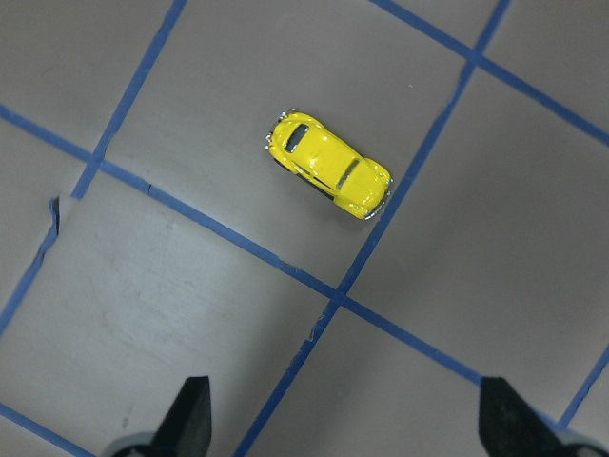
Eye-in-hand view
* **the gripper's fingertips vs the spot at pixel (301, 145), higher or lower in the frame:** lower
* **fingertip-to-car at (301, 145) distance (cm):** 22.9
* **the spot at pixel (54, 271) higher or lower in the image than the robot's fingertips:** higher
